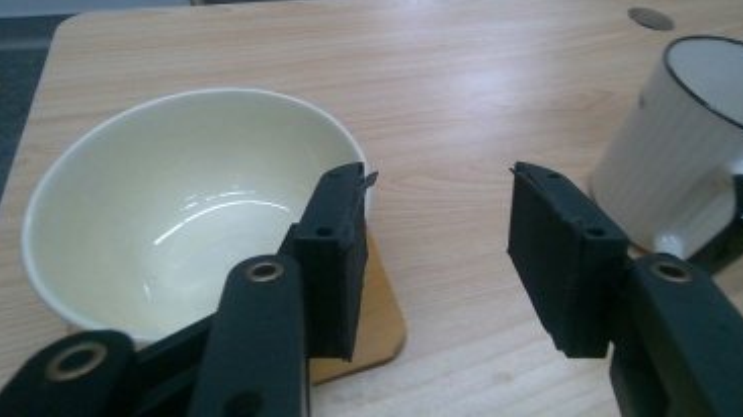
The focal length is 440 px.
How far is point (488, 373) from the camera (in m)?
0.197
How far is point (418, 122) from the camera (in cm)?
31.0
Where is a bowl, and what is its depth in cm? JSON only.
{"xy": [187, 205], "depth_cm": 21.6}
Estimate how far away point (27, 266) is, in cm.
13.8
